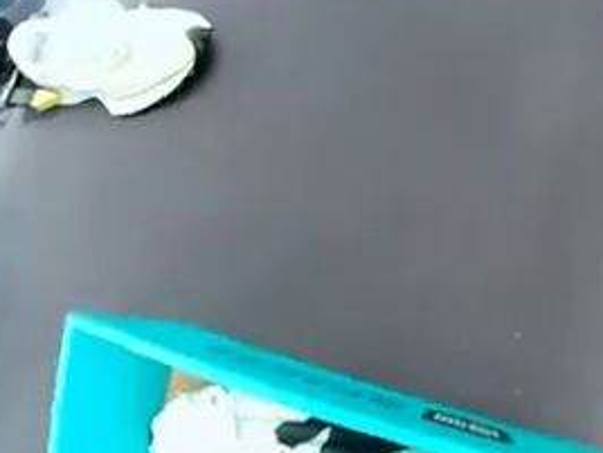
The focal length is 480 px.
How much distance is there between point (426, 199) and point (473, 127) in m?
0.076

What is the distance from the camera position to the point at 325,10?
461mm

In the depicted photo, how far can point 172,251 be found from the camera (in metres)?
0.439

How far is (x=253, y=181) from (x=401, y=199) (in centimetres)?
13.4

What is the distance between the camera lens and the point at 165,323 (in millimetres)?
390

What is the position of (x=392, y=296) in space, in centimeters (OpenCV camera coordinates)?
(7.0, 5.4, 36.0)

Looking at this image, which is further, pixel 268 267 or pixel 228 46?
pixel 228 46

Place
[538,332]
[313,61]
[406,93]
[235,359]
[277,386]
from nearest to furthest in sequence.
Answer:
1. [277,386]
2. [235,359]
3. [538,332]
4. [406,93]
5. [313,61]

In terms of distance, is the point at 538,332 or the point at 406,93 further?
the point at 406,93

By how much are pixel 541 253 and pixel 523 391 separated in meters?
0.108

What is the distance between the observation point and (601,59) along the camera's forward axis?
35.9 cm

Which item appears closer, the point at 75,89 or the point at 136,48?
the point at 136,48

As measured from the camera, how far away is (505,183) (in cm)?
35.5

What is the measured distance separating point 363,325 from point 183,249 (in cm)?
18.4

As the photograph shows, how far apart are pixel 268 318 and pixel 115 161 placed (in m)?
0.259

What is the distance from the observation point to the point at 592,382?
29.3 centimetres

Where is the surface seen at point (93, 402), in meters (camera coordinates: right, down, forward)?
(-0.161, 0.114, 0.313)

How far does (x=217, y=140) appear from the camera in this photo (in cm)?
45.4

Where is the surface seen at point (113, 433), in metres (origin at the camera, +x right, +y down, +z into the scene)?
(-0.160, 0.149, 0.337)

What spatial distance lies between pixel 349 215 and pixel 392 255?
50mm

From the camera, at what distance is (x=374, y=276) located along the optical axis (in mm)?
369

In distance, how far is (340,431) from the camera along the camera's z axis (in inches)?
11.18

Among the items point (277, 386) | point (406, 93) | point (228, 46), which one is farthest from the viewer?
point (228, 46)
